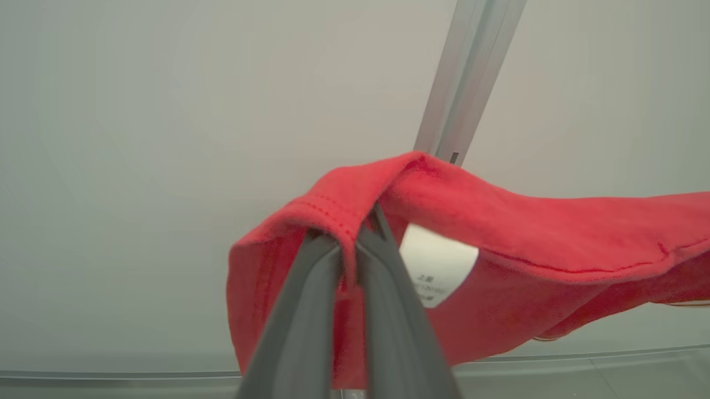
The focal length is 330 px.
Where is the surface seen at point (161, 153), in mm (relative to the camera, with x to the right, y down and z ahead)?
(-200, -48, 320)

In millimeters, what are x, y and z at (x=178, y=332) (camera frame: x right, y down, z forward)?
(-257, 195, 469)

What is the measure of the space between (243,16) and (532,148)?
35.4 cm

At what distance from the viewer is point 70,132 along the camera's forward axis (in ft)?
0.961

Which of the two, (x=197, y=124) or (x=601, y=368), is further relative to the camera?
(x=601, y=368)

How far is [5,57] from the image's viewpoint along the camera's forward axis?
24.6 cm

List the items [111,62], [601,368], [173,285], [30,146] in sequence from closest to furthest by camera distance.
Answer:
[111,62] < [30,146] < [173,285] < [601,368]

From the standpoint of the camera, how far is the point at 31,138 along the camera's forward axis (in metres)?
0.289

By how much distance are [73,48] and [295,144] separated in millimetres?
215

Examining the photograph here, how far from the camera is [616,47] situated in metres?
0.340

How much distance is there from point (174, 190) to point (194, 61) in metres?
0.145

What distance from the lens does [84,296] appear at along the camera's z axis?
410 millimetres

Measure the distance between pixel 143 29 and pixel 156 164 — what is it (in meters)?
0.134

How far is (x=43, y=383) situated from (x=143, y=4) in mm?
556

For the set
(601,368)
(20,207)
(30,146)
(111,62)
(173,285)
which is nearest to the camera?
(111,62)

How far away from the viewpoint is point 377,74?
31.3 centimetres

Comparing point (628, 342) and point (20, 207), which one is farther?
point (628, 342)

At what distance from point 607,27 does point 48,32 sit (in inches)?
21.10

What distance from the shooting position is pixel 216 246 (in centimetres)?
39.6

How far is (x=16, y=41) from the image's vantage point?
0.240 metres

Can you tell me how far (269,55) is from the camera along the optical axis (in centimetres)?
28.5

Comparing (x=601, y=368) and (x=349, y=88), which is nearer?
(x=349, y=88)

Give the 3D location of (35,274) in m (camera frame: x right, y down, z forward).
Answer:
(-0.401, 0.097, 0.380)
